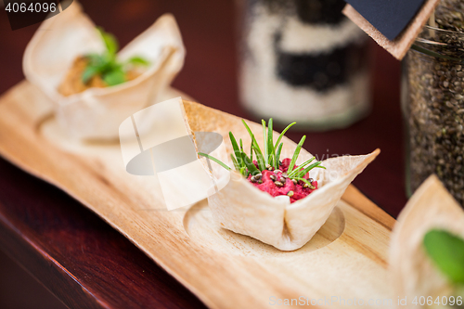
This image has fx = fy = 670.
In camera coordinates, the green herb garnish located at <266, 155> has a depth of 272 millimeters.
The vector from the beetroot filling located at <287, 185> to the appetizer located at <278, 188> has a length of 4 millimeters.
The appetizer located at <278, 188> sits 258 millimeters from the camera.
By my estimate, the green leaf located at <270, 143> is 270 millimeters from the camera.
The camera is separated from the basil leaf located at <109, 42> by 374 millimeters.
The distance from the camera to pixel <45, 68> exceeds that to the beetroot filling located at <287, 185> by 131 millimeters.
In camera coordinates, pixel <111, 251> has a depth of 282 millimeters.
Pixel <318, 262> is at a depth of 253 millimeters.
